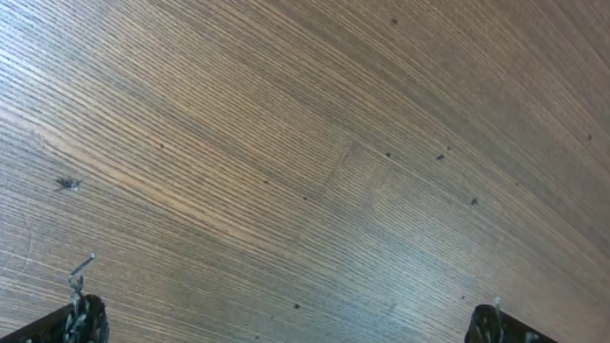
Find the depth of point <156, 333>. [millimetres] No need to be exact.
Point <156, 333> sits about 229 mm away.

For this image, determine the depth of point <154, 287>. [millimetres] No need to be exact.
About 226 mm.

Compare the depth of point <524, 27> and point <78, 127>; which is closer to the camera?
Point <78, 127> is closer to the camera.

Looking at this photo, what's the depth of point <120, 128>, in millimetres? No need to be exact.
Somewhere near 209 mm.

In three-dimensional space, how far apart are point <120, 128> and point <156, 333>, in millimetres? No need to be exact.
approx 127 mm

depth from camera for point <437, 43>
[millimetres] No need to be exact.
It's about 280 mm away.

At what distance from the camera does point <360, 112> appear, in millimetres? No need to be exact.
Maybe 264 mm.

